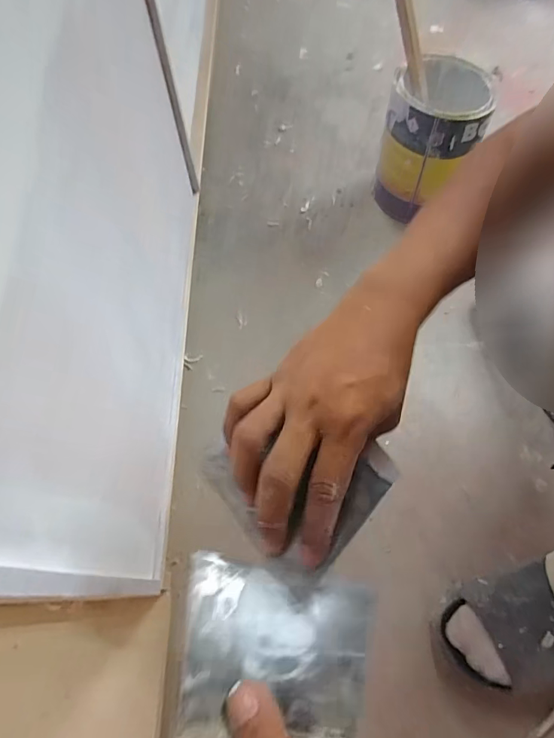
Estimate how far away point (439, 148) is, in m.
0.669
